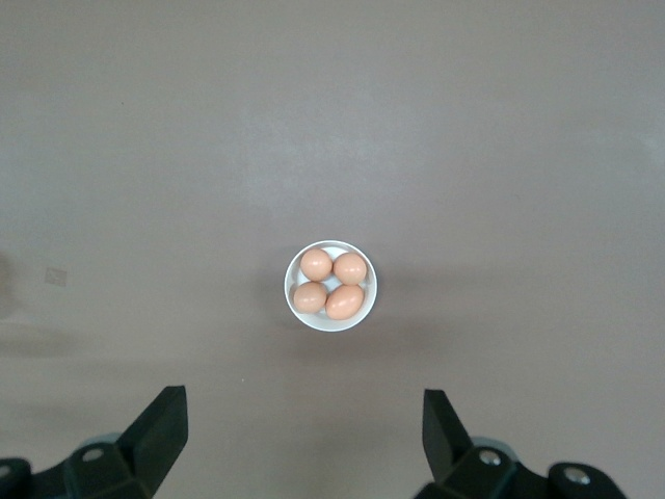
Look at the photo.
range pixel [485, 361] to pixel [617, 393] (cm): 19.6
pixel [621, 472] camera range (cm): 57.8
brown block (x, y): Brown block not visible
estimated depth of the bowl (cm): 52.5
